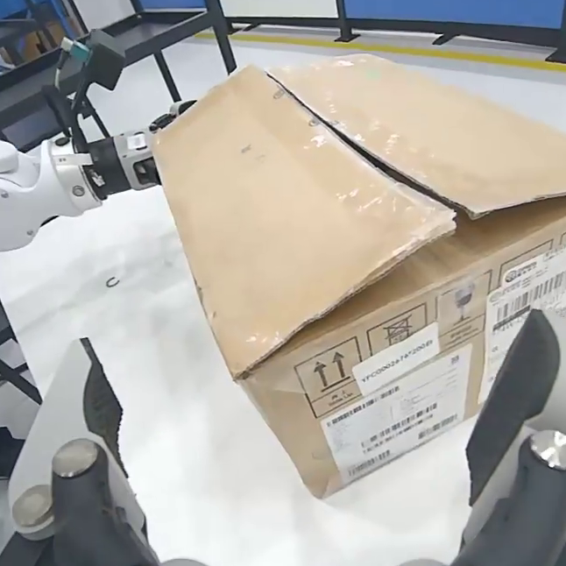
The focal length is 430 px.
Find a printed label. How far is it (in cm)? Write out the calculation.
Position in the image: (394, 420)
Edge pixels: (331, 452), (468, 380)
Apparent span = √((468 - 331)² + (452 - 380)²) = 155 px
Actual span ≈ 9.9 cm
Distance = focal length · actual span / apparent span = 430 · 9.9 / 155 = 27.5 cm
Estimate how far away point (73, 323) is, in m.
0.49
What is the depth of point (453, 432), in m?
0.32
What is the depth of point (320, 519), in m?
0.30
